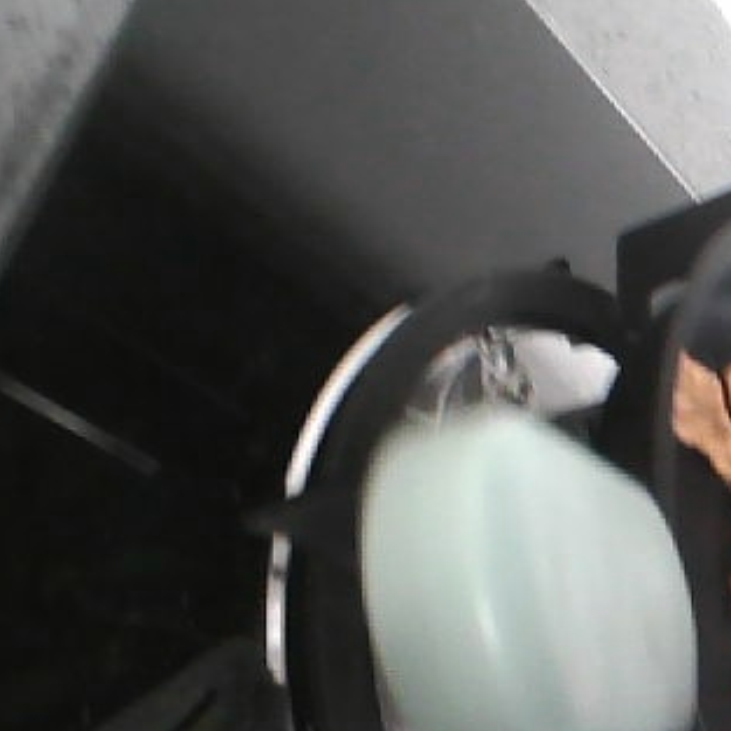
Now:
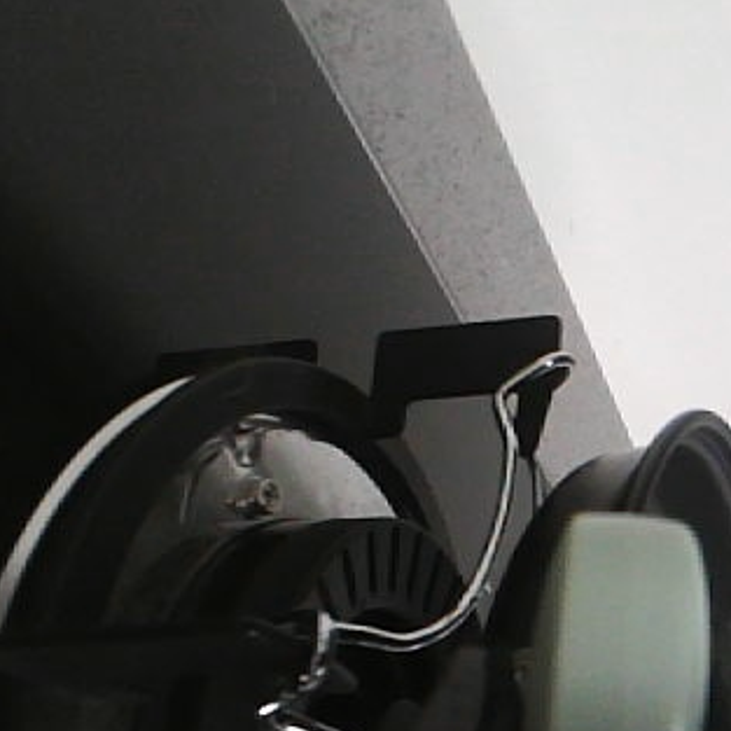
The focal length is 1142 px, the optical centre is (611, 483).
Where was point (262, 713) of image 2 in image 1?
hidden
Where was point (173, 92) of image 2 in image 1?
[386, 44]
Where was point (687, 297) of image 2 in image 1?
out of view
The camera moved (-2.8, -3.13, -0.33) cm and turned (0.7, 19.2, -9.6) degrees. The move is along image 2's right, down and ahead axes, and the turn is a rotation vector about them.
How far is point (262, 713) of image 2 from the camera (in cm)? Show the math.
Same point in image 1: hidden, so can't triangulate
Estimated depth ~ 20.1 cm
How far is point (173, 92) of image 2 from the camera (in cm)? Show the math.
Same point in image 1: (386, 44)
Lens distortion: small
With the camera's turn undone = (386, 44) rotated by (-0.7, -19.2, 9.6) degrees = (38, -62)
Disparity in y = -62 - 92 = -154 px
Pixels from centre = -62 - 483 = -545 px
Depth = (focal length * move down - pixels from centre * move ahead) / disparity = (1142 * (-3.13) - (-545) * (-0.33)) / (-154) = (-3574.46 - 179.85) / (-154) = -3754.31 / (-154) = 24.4 cm
